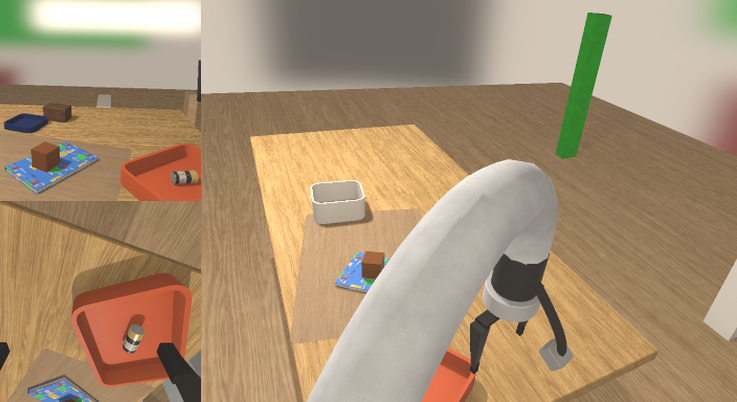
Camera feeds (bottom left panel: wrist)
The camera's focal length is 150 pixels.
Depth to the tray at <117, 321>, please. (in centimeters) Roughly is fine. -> From where the picture was taken, the tray at <117, 321> is about 27 cm away.
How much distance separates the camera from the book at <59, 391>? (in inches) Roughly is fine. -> The book at <59, 391> sits 15 in from the camera.
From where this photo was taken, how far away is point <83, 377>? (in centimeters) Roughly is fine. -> The camera is separated from point <83, 377> by 38 cm.
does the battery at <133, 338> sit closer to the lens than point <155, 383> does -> yes
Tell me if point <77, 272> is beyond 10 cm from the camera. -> yes
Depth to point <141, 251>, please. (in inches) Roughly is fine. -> Point <141, 251> sits 8 in from the camera.
